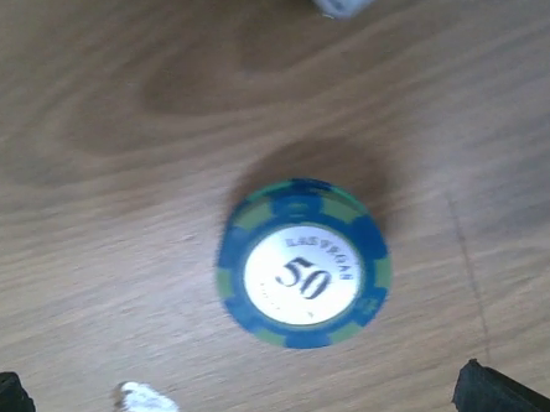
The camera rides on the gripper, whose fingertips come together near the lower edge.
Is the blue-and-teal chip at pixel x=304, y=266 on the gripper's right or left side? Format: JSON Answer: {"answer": "right"}
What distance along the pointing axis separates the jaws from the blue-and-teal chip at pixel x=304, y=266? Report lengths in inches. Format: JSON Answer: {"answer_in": 0.9}
